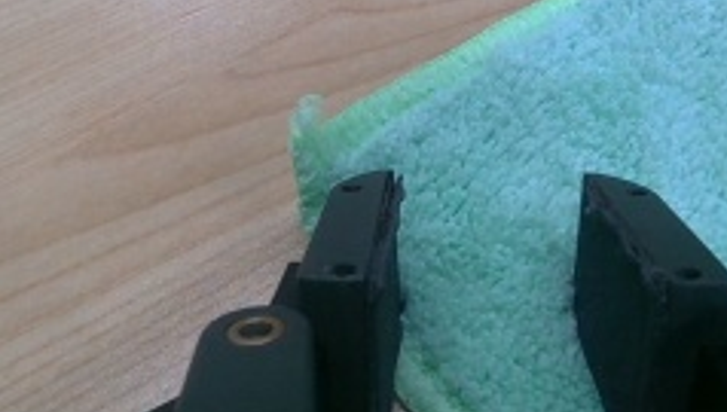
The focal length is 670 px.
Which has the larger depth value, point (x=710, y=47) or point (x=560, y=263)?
Point (x=710, y=47)
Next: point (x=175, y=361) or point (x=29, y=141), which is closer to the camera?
Point (x=175, y=361)
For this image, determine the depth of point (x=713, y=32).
12.6 centimetres
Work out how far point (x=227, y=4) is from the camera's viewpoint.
14.5 centimetres
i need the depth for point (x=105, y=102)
13.4 centimetres
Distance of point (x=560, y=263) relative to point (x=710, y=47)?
6.0 centimetres
